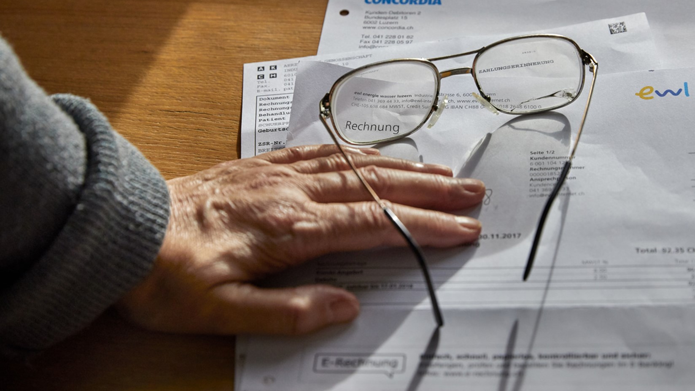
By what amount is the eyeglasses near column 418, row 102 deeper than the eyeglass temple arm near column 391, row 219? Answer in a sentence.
From the viewpoint, the eyeglasses near column 418, row 102 are farther than the eyeglass temple arm near column 391, row 219 by approximately 6.4 cm.
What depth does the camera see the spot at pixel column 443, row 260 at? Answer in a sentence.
The distance from the camera to the spot at pixel column 443, row 260 comes out to 37.7 cm.
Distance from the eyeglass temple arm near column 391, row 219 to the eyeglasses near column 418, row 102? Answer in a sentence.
The distance from the eyeglasses near column 418, row 102 to the eyeglass temple arm near column 391, row 219 is 8.4 cm.
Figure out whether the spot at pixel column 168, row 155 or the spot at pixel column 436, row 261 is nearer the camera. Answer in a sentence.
Checking the spot at pixel column 436, row 261 against the spot at pixel column 168, row 155, the one with less depth is the spot at pixel column 436, row 261.
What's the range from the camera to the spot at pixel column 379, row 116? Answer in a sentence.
The spot at pixel column 379, row 116 has a depth from the camera of 43.6 cm.
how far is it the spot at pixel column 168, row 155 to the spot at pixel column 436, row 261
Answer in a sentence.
Measured point to point, the spot at pixel column 168, row 155 and the spot at pixel column 436, row 261 are 16.0 cm apart.
